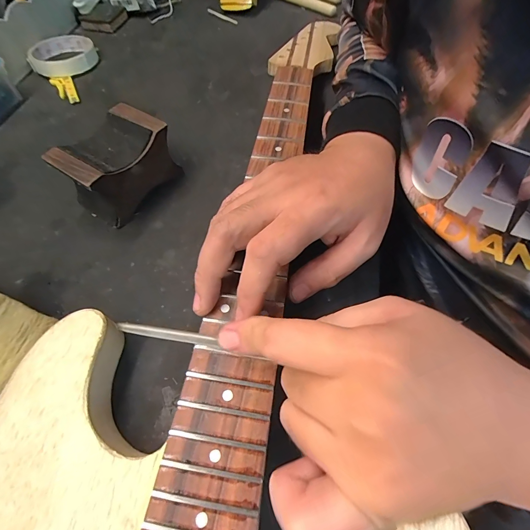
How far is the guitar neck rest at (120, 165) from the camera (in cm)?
29.3
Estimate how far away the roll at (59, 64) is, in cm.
42.5
